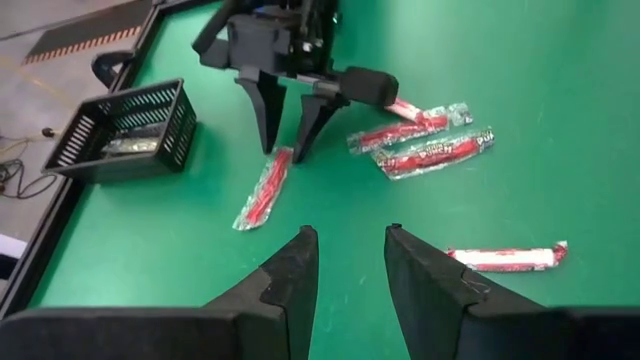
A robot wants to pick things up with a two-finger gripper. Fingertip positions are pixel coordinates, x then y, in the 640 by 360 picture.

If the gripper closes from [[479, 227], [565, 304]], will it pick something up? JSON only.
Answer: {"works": true}

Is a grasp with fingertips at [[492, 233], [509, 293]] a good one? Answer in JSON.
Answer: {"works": true}

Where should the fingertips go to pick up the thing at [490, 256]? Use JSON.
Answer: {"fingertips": [[505, 238], [521, 289]]}

